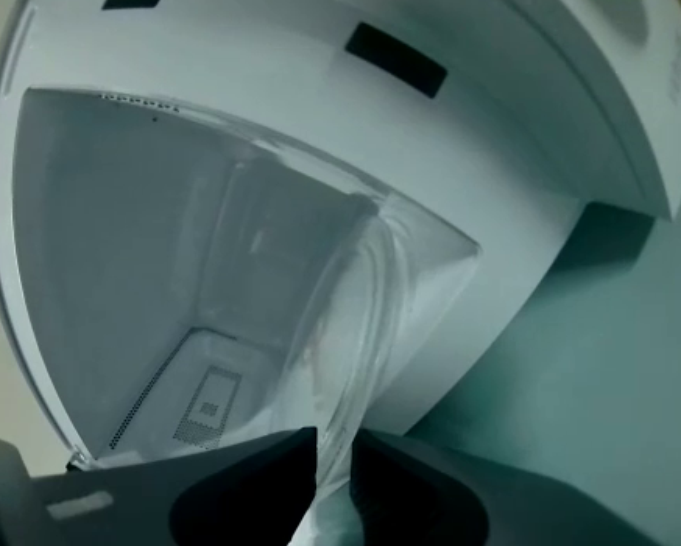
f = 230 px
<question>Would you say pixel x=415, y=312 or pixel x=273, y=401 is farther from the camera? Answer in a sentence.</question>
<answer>Pixel x=273, y=401 is the more distant one.</answer>
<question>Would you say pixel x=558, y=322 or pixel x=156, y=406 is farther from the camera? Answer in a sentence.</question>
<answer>Pixel x=156, y=406 is the more distant one.</answer>
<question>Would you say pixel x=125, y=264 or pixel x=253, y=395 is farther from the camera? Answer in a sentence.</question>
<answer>Pixel x=253, y=395 is the more distant one.</answer>
